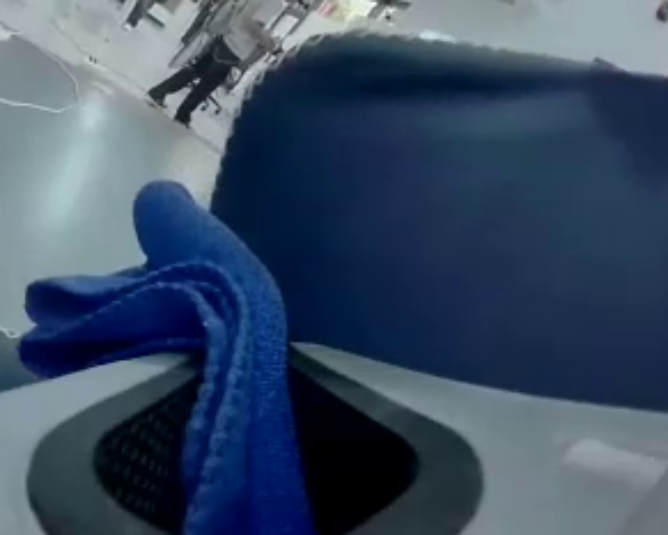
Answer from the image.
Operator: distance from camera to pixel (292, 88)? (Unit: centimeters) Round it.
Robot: 14 centimeters
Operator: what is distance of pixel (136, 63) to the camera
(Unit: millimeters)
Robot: 2707 millimeters
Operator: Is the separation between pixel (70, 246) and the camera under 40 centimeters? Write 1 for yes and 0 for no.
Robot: 0
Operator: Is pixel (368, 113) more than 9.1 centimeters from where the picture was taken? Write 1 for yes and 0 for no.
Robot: 1
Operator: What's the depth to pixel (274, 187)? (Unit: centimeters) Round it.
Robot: 15 centimeters
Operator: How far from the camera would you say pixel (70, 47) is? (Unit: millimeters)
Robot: 1811 millimeters
